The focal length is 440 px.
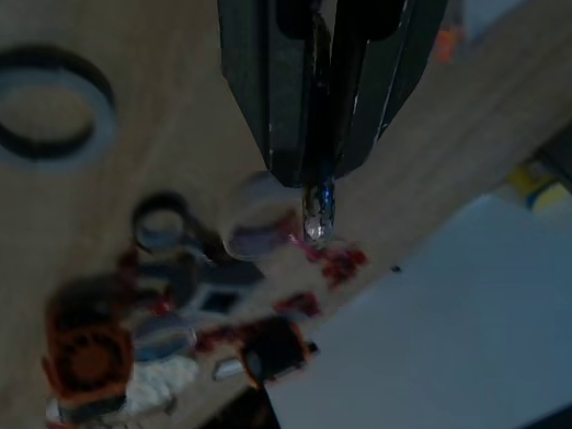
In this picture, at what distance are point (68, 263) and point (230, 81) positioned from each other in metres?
0.279

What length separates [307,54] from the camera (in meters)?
0.068

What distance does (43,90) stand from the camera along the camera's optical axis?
20.9 centimetres

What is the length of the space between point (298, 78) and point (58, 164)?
206 millimetres

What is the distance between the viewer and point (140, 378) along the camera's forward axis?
0.480 m

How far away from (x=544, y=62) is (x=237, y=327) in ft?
1.325

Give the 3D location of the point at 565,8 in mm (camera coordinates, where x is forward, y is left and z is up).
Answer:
(327, -207, 153)

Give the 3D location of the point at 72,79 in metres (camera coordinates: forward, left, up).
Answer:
(0.203, 0.101, 0.064)

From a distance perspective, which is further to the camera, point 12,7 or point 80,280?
point 80,280

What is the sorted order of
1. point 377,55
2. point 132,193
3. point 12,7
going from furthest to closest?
point 132,193 → point 12,7 → point 377,55

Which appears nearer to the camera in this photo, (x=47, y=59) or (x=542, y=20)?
(x=47, y=59)

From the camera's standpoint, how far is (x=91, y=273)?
0.322 m

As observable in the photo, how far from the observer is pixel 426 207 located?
49.4 cm

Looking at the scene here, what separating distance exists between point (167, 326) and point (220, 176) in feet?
0.584

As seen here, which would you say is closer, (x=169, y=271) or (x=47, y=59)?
(x=47, y=59)

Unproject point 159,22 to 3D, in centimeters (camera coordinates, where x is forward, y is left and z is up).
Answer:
(21.4, 6.3, 9.5)

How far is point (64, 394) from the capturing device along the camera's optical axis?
0.294 metres

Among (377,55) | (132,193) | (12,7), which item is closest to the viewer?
(377,55)

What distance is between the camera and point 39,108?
0.216m

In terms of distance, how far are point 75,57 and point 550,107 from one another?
1.414 feet

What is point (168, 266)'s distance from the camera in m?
0.347

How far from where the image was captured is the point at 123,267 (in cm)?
32.8

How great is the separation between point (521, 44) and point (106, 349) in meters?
0.396
